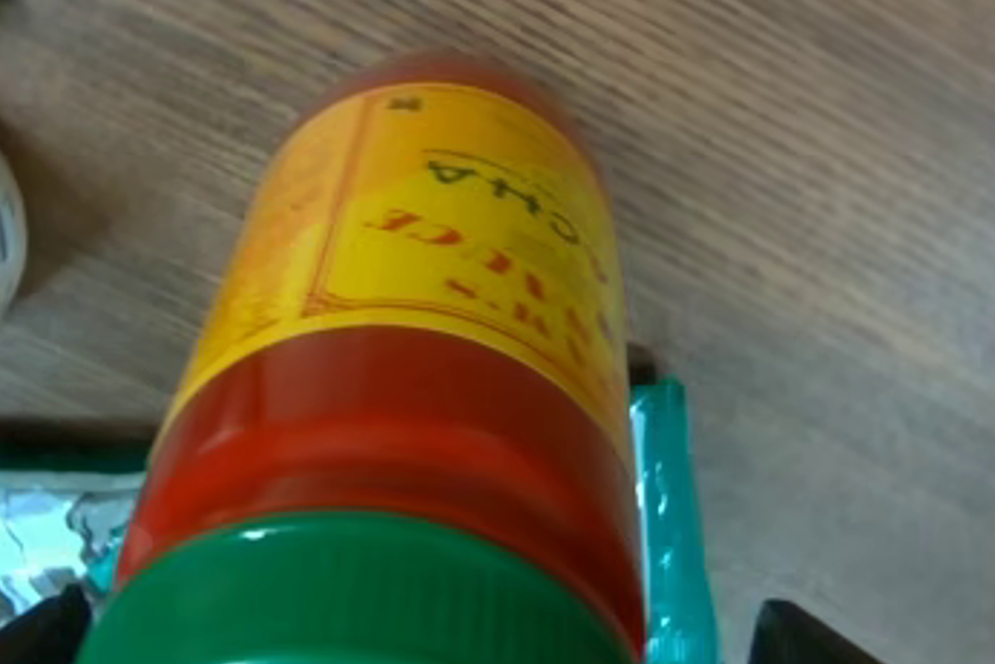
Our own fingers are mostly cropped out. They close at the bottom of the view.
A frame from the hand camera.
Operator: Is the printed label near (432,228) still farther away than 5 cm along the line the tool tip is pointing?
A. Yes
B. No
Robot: B
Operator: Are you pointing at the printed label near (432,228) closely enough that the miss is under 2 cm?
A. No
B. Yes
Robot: A
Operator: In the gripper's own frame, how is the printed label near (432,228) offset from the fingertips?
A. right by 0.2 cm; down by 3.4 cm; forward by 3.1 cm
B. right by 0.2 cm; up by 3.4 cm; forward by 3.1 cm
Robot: B
